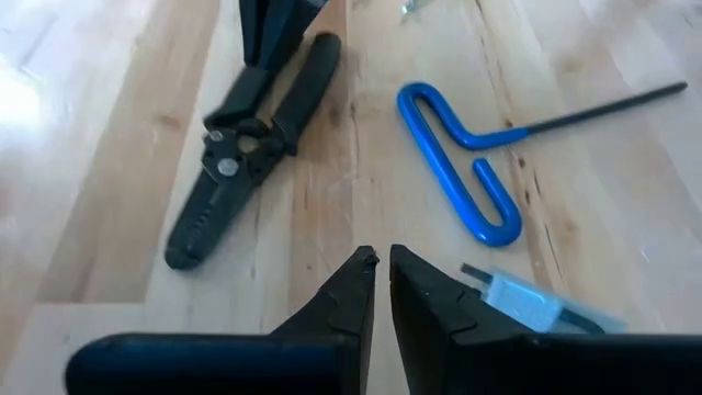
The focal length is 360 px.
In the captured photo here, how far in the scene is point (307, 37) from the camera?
9.08 inches

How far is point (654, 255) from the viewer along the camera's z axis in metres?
0.165

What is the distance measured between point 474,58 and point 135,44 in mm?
216

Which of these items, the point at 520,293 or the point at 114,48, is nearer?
the point at 520,293

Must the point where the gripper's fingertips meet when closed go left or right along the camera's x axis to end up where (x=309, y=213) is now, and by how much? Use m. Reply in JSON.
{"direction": "left", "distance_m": 0.031}

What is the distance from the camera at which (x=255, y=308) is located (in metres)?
0.145

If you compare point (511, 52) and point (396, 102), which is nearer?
point (396, 102)

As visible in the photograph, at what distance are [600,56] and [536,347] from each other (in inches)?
10.66

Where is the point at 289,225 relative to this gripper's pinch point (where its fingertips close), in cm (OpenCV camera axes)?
(-4.0, -0.7, 5.5)

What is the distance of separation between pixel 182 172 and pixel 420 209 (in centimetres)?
11.9

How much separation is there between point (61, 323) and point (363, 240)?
0.413 feet

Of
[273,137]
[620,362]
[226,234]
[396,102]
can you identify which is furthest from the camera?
[396,102]

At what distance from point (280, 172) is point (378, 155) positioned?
0.170ft

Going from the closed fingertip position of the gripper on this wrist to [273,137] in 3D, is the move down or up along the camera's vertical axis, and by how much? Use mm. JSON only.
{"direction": "up", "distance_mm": 51}

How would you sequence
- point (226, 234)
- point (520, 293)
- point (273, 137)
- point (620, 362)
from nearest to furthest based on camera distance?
point (620, 362) → point (520, 293) → point (226, 234) → point (273, 137)

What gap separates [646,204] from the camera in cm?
17.9

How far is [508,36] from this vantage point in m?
0.241

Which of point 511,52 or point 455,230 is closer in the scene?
point 455,230

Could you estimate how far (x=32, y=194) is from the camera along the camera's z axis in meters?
0.166

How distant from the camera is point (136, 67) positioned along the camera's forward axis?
0.694 feet

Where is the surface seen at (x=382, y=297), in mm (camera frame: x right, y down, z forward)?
(12, 41, 150)

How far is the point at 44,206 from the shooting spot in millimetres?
164

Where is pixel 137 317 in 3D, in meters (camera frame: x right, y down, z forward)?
(-0.087, 0.047, 0.142)

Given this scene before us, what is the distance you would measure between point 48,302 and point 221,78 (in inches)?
5.49

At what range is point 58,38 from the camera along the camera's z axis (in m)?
0.220

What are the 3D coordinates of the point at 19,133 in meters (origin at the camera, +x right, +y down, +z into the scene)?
(-0.175, -0.035, 0.184)

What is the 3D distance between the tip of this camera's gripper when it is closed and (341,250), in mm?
52
